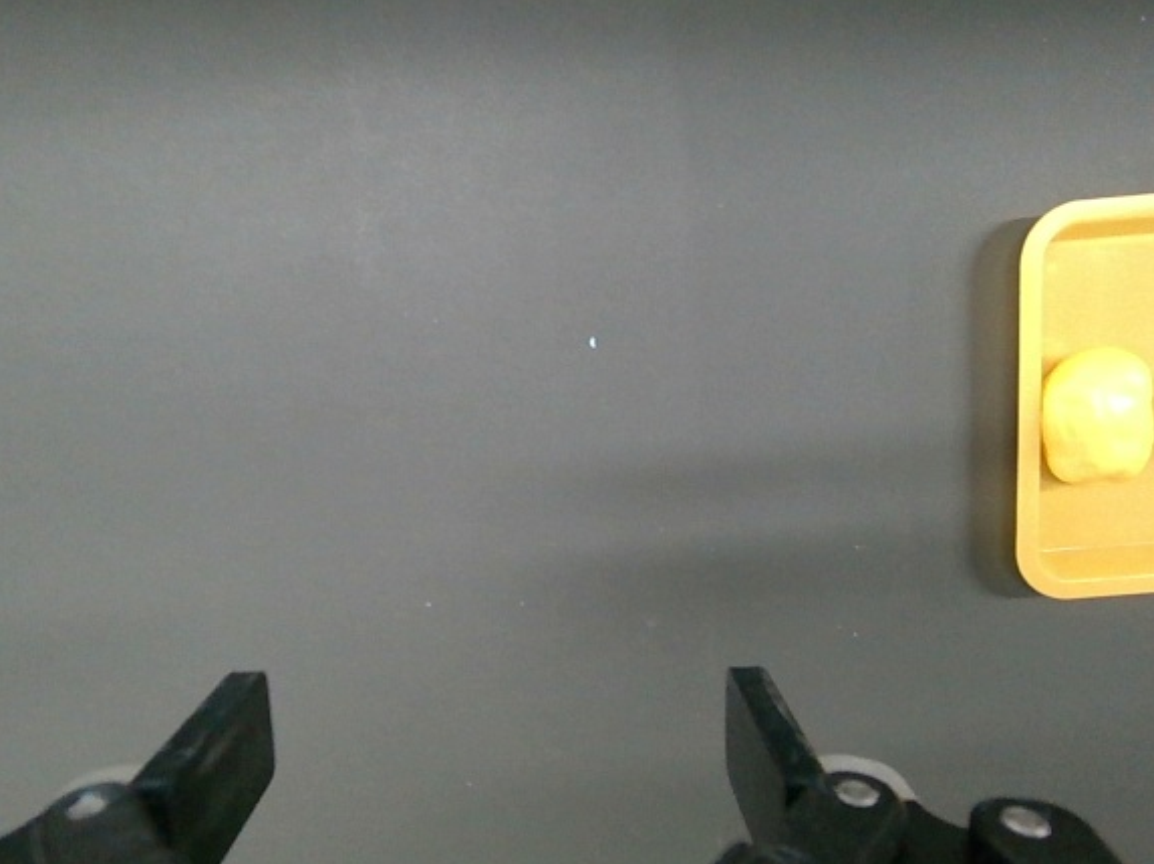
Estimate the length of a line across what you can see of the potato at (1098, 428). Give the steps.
Real size ≈ 8.6 cm
Opposite edges: (1098, 347), (1098, 480)
Apparent size = 480 − 347 = 133 px
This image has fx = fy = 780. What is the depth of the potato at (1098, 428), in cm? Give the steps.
Distance from the camera = focal length × real size ÷ apparent size = 780 × 8.6 ÷ 133 = 50.4 cm
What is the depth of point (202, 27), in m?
0.497
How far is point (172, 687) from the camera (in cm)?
57.3
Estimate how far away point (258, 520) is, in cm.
55.1
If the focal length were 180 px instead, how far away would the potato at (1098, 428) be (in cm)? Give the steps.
Distance from the camera = focal length × real size ÷ apparent size = 180 × 8.6 ÷ 133 = 11.6 cm
